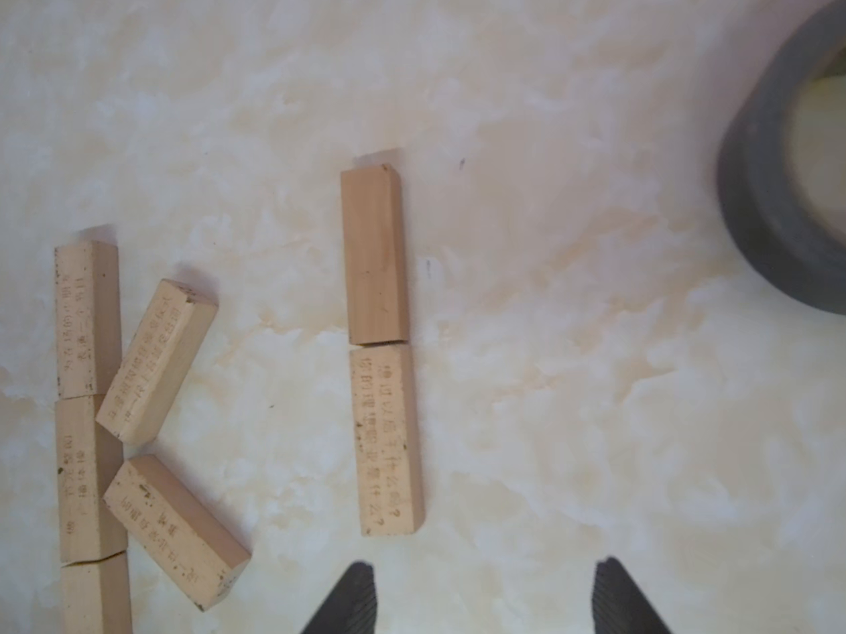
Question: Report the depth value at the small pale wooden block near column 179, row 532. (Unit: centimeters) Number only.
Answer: 21.2

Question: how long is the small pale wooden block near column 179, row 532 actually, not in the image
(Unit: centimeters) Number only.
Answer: 7.7

